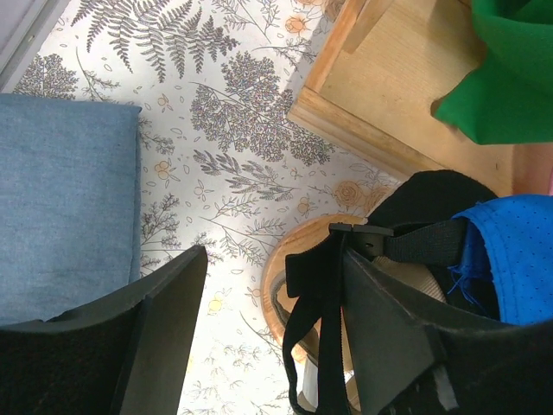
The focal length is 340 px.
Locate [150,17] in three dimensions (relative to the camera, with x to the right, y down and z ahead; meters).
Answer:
(-0.126, -0.191, 0.327)

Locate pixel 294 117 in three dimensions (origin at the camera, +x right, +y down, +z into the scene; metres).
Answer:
(0.015, -0.095, 0.335)

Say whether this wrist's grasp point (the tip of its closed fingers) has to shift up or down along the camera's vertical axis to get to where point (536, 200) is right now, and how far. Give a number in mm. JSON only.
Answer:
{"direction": "up", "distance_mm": 23}

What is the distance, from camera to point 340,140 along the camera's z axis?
0.336 meters

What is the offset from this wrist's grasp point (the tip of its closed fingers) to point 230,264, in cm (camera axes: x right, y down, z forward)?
(-4.4, 3.3, 18.3)

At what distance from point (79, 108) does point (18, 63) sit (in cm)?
8.6

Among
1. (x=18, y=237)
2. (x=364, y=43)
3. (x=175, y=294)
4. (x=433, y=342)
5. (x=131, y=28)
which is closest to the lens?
(x=433, y=342)

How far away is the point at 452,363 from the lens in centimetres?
5.5

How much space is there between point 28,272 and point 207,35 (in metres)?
0.275

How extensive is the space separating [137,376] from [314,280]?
0.261ft

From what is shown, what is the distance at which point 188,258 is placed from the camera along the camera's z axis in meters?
0.125

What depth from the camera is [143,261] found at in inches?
12.51

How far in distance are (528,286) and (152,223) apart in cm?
29.3

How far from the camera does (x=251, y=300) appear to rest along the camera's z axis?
0.335 metres

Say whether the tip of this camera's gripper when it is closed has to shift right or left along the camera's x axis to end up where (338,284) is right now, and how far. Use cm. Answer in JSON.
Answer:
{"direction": "right", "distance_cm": 2.7}

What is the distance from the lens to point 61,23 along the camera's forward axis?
1.026 feet

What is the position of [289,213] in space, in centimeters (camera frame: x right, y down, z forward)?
(1.0, 0.2, 34.4)

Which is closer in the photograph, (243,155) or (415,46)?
(243,155)

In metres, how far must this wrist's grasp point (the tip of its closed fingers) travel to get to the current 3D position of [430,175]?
0.083

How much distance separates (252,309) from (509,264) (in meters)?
0.257

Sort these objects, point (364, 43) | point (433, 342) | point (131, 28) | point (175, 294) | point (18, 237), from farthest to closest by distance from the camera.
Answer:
1. point (364, 43)
2. point (131, 28)
3. point (18, 237)
4. point (175, 294)
5. point (433, 342)

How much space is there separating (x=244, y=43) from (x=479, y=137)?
264 mm

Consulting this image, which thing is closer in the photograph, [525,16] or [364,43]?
[525,16]

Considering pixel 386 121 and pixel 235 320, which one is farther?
pixel 386 121

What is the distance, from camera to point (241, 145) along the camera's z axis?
338mm

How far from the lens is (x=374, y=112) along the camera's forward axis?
0.359 meters

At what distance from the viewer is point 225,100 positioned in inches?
13.26
